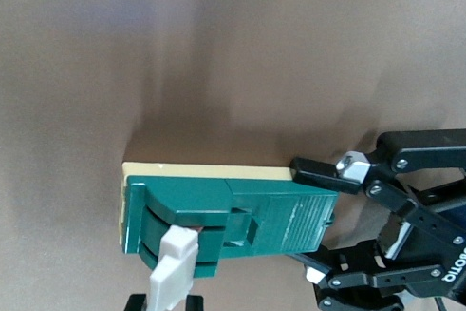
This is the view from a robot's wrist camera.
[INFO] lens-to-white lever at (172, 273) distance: 15.0 centimeters.
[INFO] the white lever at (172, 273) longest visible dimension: 3.6 centimeters.
